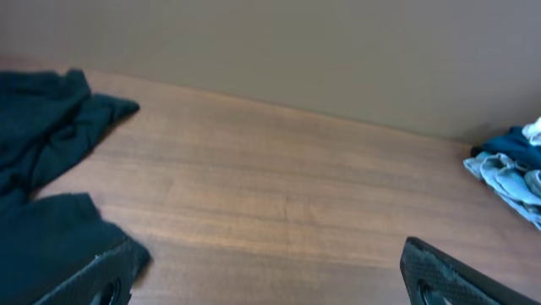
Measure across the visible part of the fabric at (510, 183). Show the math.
True size ≈ 7.4 cm
Edges: (500, 196), (524, 168)
Size in pixels = √((524 − 500)² + (196 − 168)²) = 37 px
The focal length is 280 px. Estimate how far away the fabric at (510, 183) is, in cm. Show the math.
Distance = focal length × true size / size in pixels = 280 × 7.4 / 37 = 56.0 cm
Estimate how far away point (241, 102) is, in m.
0.597
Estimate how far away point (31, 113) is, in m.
0.383
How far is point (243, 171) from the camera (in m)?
0.427
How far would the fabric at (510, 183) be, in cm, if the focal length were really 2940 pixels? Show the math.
Distance = focal length × true size / size in pixels = 2940 × 7.4 / 37 = 588.0 cm
